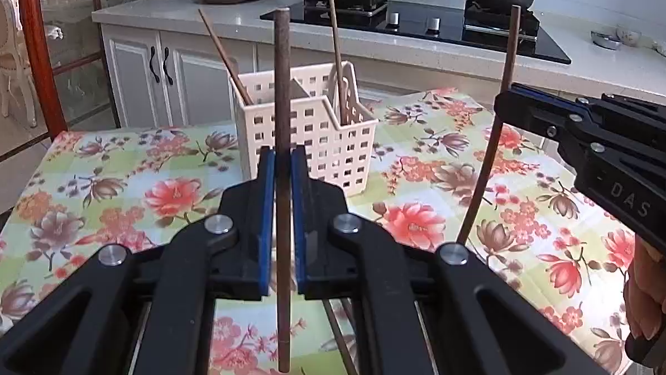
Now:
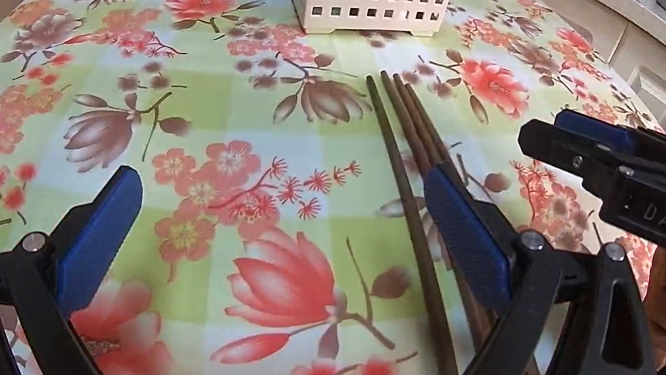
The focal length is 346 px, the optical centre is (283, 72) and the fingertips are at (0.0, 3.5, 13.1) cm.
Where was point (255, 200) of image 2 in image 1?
[241, 354]
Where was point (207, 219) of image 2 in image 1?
[215, 369]
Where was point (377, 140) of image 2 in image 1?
[316, 300]
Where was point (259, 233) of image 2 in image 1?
[247, 372]
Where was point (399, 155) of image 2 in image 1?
[332, 310]
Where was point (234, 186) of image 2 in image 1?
[226, 347]
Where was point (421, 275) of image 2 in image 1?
out of view
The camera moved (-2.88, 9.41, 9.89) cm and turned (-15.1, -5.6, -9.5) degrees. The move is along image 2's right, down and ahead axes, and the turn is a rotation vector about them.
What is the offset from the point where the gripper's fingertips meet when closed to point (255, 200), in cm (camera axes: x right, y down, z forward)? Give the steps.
Match in image 1: (241, 354)
Lens distortion: too large to triangulate
Depth by eye ~ 16.7 cm
Right of the camera ~ -1.4 cm
Down from the camera ~ 6.5 cm
From the fingertips = (right, down, depth) - fingertips = (-1.4, 6.5, 16.7) - (0.0, 3.5, 13.1) = (-1.4, 3.0, 3.6) cm
Would closing now pinch that exact spot? no
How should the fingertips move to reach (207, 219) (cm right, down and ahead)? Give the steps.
Match in image 1: (215, 369)
Lens distortion: too large to triangulate
Depth by eye ~ 15.6 cm
Right of the camera ~ -3.7 cm
Down from the camera ~ 7.2 cm
From the fingertips = (right, down, depth) - fingertips = (-3.7, 7.2, 15.6) - (0.0, 3.5, 13.1) = (-3.7, 3.7, 2.5) cm
Would closing now pinch that exact spot? no
